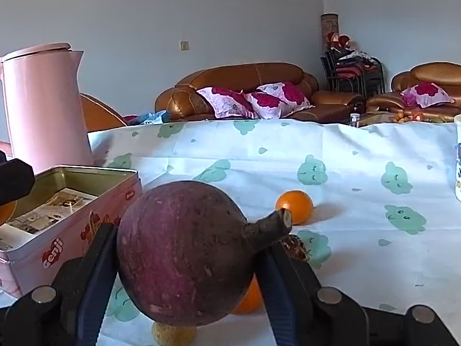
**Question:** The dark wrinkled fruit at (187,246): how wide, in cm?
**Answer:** 4.5cm

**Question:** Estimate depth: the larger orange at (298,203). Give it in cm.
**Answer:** 31.5cm

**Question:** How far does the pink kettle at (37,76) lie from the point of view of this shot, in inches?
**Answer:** 18.5in

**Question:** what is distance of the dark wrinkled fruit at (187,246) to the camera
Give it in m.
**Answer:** 0.093m

